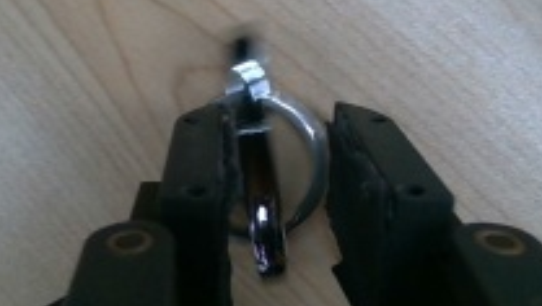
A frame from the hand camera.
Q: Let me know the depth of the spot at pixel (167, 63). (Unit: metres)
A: 0.115 m
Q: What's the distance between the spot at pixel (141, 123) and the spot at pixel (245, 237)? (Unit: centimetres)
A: 3.2 cm
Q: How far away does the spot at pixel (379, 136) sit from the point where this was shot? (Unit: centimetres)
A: 8.7 cm
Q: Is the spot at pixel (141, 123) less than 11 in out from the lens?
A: Yep
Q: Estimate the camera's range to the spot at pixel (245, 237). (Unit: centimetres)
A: 11.8 cm
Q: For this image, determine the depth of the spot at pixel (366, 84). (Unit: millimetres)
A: 115 mm
